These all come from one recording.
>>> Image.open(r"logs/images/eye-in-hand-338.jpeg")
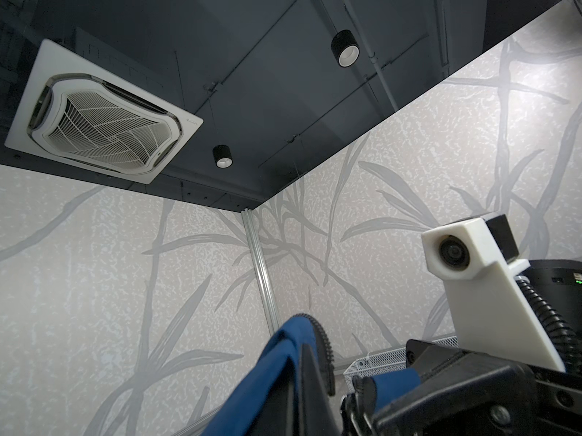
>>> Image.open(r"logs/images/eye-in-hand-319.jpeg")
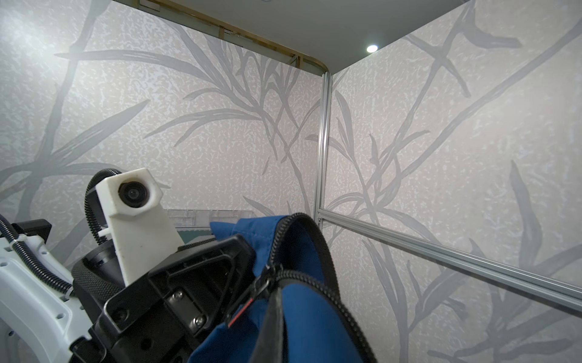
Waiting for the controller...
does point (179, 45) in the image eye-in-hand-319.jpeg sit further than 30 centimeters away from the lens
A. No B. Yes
B.
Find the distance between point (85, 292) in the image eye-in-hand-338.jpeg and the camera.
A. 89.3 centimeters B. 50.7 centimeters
B.
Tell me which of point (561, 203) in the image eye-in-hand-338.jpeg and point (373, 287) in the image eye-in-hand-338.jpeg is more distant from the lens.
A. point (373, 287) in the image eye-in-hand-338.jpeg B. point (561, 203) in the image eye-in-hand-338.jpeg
A.
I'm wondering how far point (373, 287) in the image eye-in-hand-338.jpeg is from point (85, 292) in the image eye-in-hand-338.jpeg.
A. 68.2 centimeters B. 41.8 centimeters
A.
